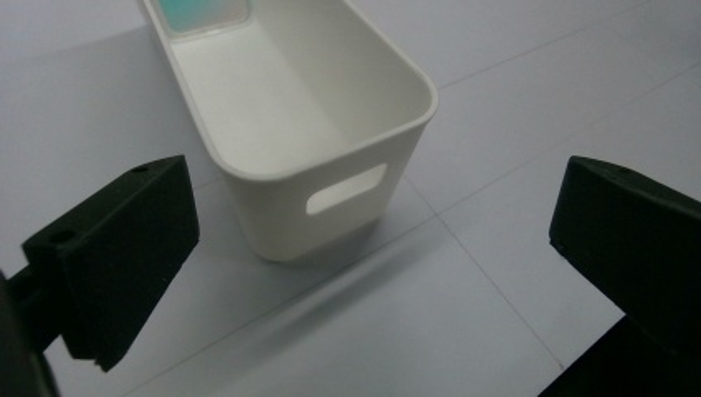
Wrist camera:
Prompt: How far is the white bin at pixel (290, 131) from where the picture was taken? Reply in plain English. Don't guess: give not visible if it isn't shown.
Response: The distance between the lens and the white bin at pixel (290, 131) is 0.26 meters.

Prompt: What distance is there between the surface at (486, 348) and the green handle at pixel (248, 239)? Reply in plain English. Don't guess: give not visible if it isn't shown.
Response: not visible

